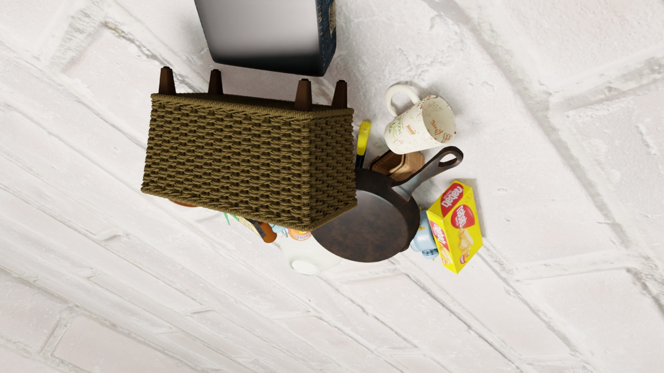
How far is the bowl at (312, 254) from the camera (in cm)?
127.6
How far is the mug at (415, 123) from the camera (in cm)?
77.8
